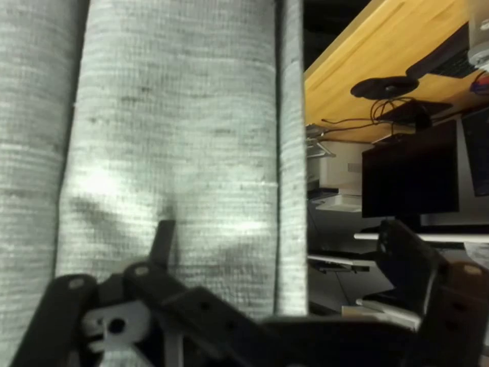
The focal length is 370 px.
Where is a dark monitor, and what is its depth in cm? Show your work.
Pixel: (410, 186)
Opposite edges: (408, 136), (410, 214)
Size in pixels = √((410 − 408)² + (214 − 136)²) = 78 px
True size ≈ 35.6 cm
Distance from the camera = focal length × true size ÷ size in pixels = 370 × 35.6 ÷ 78 = 168.9 cm
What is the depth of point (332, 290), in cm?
253.8
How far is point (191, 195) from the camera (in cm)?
16.9
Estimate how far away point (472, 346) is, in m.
0.08
